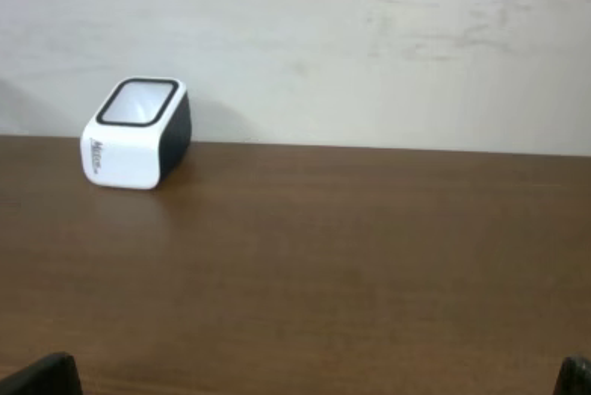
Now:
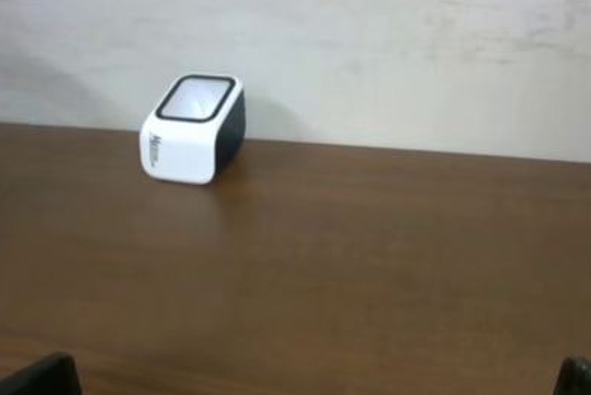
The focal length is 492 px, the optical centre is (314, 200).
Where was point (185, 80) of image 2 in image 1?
[126, 84]
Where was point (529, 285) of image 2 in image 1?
[471, 275]
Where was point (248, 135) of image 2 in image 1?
[195, 138]
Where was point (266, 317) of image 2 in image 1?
[213, 321]
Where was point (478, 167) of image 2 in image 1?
[423, 162]
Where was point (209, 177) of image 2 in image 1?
[154, 182]
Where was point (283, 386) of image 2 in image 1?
[229, 390]
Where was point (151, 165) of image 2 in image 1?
[94, 172]
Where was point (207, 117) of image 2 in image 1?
[150, 121]
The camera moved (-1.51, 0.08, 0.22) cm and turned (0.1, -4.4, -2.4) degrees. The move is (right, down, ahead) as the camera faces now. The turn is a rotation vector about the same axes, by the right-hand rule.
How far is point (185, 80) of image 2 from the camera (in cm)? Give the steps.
In image 1: (126, 84)
Lens distortion: small
Without the rotation = (126, 84) rotated by (-0.1, 4.4, 2.4) degrees = (173, 81)
Disparity in x = 173 − 185 = -12 px
Pixels from centre = 173 − 314 = -141 px
Depth = (focal length × move right − pixels from centre × move ahead) ÷ disparity = (492 × (-1.51) − (-141) × 0.22) ÷ (-12) = (-742.92 − (-31.02)) ÷ (-12) = -711.9 ÷ (-12) = 59.3 cm
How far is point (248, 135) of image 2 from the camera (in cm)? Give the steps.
In image 1: (195, 138)
Lens distortion: small
Without the rotation = (195, 138) rotated by (-0.1, 4.4, 2.4) degrees = (237, 136)
Disparity in x = 237 − 248 = -11 px
Pixels from centre = 237 − 314 = -77 px
Depth = (focal length × move right − pixels from centre × move ahead) ÷ disparity = (492 × (-1.51) − (-77) × 0.22) ÷ (-11) = (-742.92 − (-16.94)) ÷ (-11) = -725.98 ÷ (-11) = 66.0 cm
